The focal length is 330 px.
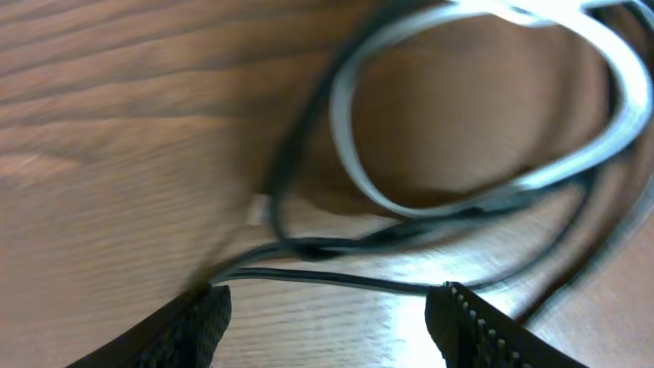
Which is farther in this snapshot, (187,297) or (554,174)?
(554,174)

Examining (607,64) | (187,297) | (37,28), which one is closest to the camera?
(187,297)

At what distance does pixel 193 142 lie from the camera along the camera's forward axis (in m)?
0.139

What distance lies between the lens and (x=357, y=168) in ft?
0.431

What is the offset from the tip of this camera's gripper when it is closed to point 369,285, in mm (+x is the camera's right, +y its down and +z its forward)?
(18, 9, 43)

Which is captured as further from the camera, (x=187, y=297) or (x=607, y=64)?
(x=607, y=64)

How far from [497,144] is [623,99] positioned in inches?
1.74

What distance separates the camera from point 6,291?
164mm

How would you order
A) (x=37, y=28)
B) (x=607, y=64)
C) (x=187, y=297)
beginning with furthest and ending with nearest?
1. (x=37, y=28)
2. (x=607, y=64)
3. (x=187, y=297)

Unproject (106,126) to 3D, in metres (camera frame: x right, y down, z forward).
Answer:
(-0.097, -0.025, 0.143)

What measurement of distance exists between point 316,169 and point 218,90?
0.051 meters

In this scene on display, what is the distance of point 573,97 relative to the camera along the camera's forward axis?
11.7cm

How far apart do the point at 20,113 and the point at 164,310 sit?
0.139 m

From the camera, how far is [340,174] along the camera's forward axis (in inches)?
5.22

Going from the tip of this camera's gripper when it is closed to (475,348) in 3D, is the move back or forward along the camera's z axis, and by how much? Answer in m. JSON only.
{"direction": "back", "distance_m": 0.021}

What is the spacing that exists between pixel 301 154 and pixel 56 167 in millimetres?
114

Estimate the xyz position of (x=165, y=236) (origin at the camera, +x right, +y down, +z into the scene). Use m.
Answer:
(-0.073, 0.023, 0.147)

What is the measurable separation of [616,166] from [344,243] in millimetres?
104

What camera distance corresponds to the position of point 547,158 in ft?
0.399

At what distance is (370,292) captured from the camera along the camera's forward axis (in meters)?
0.139

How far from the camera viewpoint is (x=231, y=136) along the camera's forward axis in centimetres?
13.6

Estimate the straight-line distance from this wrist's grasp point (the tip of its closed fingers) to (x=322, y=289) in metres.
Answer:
0.048

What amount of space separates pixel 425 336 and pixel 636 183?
98 mm

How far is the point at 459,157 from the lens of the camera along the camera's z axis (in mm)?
126

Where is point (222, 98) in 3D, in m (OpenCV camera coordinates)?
(-0.043, -0.035, 0.134)

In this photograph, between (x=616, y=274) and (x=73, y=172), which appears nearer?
(x=616, y=274)

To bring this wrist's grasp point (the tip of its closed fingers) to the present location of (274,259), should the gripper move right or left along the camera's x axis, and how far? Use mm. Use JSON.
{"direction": "left", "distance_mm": 23}
